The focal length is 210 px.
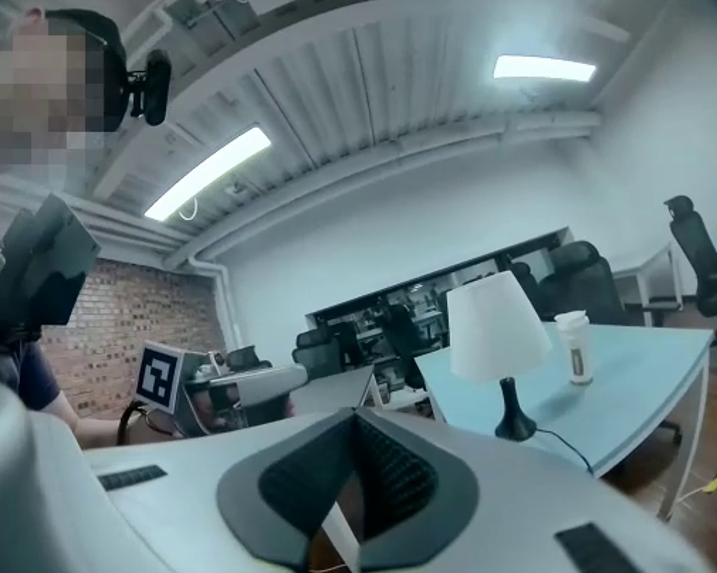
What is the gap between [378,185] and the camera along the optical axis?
250.4 cm

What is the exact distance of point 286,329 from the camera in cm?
253.0

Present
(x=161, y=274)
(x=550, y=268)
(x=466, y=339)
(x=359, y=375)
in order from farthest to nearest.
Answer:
(x=550, y=268) > (x=161, y=274) > (x=359, y=375) > (x=466, y=339)

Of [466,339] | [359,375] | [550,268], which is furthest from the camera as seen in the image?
[550,268]

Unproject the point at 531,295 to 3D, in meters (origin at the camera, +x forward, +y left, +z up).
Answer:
(1.699, -1.633, -0.073)

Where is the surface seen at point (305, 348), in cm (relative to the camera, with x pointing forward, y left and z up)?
(222.5, 57.0, -66.8)

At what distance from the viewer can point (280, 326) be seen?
2543mm

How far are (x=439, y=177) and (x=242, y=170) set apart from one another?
7.364 feet

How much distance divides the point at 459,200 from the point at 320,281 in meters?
1.925

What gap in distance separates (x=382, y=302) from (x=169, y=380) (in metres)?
2.578

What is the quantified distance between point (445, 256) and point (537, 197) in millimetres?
1510

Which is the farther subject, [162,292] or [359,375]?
[162,292]

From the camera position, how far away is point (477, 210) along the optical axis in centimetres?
228.2

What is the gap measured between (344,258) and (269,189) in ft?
4.158

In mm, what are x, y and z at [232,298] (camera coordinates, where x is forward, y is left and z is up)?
(2511, 1621, -145)

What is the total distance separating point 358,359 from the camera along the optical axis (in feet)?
8.836

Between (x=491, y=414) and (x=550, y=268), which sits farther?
(x=550, y=268)

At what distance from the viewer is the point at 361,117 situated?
1.819 meters

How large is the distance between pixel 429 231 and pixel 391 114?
1.336m

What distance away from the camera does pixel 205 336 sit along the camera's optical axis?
7.790 ft

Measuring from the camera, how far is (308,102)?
149.7cm

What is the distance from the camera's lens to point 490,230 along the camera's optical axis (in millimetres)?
2241

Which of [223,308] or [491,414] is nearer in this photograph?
[491,414]
